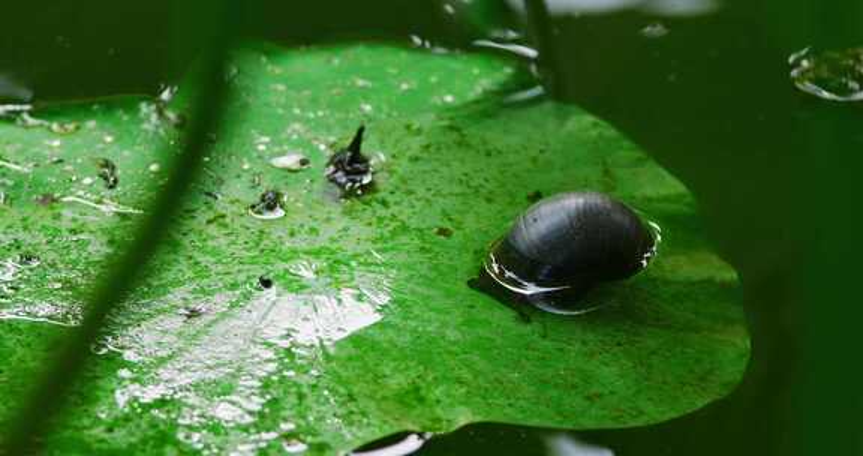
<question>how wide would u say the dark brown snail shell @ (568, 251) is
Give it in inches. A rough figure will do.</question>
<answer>1 in</answer>
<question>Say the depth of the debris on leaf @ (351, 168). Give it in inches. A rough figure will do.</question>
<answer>14 in</answer>
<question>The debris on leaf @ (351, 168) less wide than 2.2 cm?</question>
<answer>yes</answer>
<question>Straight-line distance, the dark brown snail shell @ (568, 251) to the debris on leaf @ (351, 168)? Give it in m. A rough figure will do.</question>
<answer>0.05 m</answer>
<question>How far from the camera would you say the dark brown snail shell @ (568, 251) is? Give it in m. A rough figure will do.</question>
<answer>0.33 m</answer>
